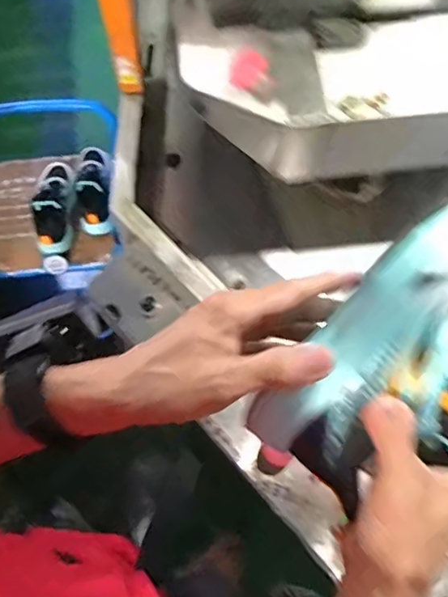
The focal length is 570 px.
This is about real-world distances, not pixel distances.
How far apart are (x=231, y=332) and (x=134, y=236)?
488mm

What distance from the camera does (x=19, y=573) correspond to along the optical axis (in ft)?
1.19

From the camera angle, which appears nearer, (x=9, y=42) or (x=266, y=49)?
(x=266, y=49)

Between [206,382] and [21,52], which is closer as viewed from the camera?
[206,382]

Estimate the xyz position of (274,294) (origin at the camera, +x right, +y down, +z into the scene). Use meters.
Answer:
(0.030, -0.003, 0.338)

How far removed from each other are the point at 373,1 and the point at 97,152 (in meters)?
0.77

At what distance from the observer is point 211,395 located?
30.7cm

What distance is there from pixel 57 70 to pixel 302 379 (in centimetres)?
194.2

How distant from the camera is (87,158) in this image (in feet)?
3.87

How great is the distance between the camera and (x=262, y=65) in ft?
1.89

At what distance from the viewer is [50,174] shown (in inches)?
46.11

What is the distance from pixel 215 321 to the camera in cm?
32.7

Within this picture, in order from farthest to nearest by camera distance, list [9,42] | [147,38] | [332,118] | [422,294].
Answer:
1. [9,42]
2. [147,38]
3. [332,118]
4. [422,294]

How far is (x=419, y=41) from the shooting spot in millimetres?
584

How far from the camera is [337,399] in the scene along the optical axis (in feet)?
1.07

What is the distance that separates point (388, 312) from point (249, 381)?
0.273 feet

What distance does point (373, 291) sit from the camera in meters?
0.31

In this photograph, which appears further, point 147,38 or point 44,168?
point 44,168

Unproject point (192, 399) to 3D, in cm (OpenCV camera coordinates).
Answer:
(-1.7, 5.4, 30.9)

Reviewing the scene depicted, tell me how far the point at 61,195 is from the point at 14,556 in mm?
831

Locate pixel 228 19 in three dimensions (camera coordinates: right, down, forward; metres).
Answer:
(0.005, -0.286, 0.569)

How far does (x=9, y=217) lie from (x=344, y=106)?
846mm

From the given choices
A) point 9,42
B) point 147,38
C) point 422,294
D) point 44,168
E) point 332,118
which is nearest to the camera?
point 422,294
